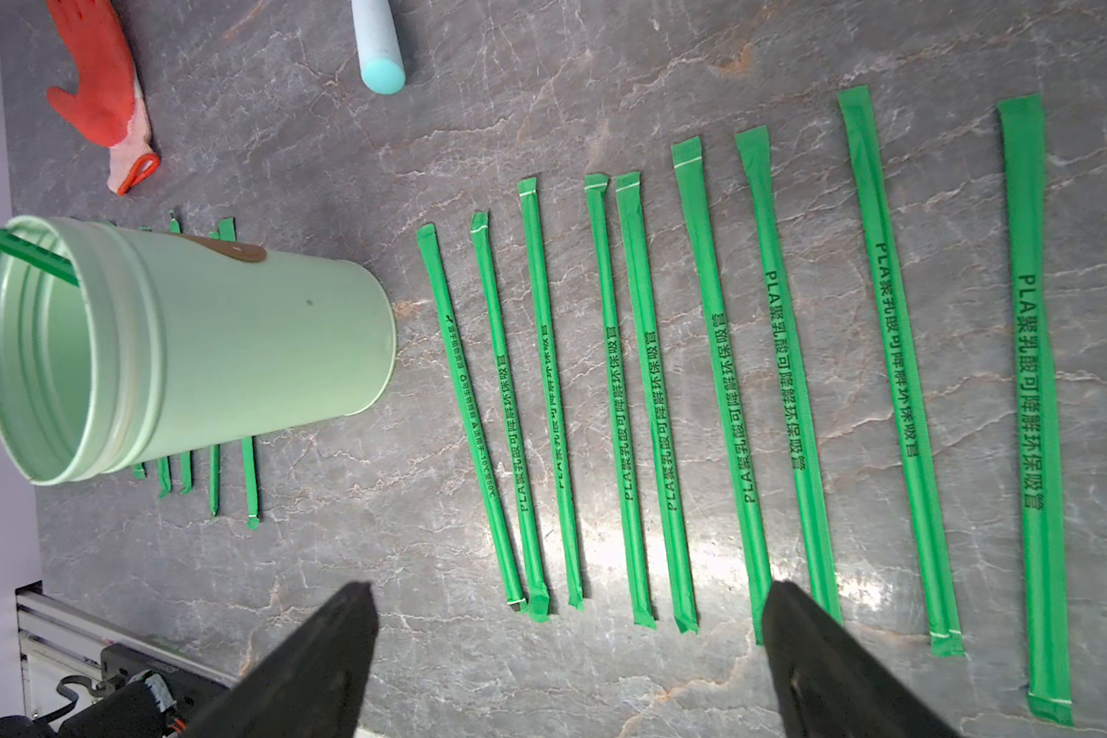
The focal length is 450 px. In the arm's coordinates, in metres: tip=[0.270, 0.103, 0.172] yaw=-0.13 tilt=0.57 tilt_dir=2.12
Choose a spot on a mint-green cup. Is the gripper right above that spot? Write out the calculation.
Mint-green cup: pixel (194, 349)
Going straight down, the gripper lands at: (678, 448)
Error right in the image ≈ -0.193 m
Error up in the image ≈ 0.048 m
Image right, in the arm's axes = (cos(yaw), sin(yaw)) = (cos(-0.13), sin(-0.13)) = (0.992, -0.130)
Image up, in the arm's axes = (-sin(yaw), cos(yaw)) = (0.130, 0.992)
Move = error right · image right + error up · image up = -0.193 · (0.992, -0.130) + 0.048 · (0.130, 0.992) = (-0.185, 0.073) m
Goal = tip + move = (0.270, 0.103) + (-0.185, 0.073) = (0.085, 0.176) m
Distance to move = √((-0.185)² + 0.073²) = 0.199 m
Lined up (within 0.02 m)? 0.199 ≥ 0.02, so no
